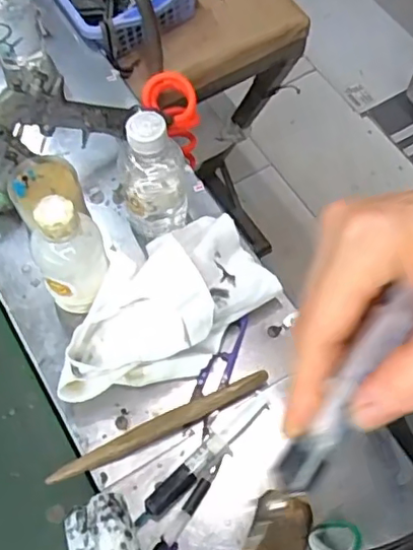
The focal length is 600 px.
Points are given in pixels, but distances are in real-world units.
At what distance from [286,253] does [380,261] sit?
139.0cm

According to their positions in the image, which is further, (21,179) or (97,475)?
(21,179)

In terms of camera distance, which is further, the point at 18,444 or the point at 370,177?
the point at 370,177

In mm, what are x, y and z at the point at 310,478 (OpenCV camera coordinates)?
(40, 78, 228)

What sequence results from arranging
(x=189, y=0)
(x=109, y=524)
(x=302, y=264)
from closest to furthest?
(x=109, y=524)
(x=189, y=0)
(x=302, y=264)

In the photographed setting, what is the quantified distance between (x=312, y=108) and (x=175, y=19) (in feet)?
3.26

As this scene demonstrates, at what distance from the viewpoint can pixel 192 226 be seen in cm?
58.8

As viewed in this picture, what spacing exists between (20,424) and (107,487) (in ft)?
0.36

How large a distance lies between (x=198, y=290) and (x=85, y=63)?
374 millimetres

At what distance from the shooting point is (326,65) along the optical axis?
5.750 feet

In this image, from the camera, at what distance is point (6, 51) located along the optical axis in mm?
670

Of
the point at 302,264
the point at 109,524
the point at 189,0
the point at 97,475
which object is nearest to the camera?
the point at 109,524

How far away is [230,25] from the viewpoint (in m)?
0.78

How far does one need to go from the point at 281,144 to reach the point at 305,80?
0.23 metres

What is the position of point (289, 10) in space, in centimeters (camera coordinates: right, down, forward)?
(11.1, -35.2, 81.2)

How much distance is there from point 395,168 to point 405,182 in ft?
0.17

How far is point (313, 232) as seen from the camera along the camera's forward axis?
1.60 m

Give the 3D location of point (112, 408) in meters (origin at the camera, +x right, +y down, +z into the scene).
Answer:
(-0.082, 0.116, 0.516)

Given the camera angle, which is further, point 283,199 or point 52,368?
point 283,199

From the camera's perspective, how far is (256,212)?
1.58 meters

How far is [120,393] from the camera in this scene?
0.52 m

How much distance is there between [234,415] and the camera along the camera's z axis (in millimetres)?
501

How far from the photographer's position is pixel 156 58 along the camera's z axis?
788 millimetres
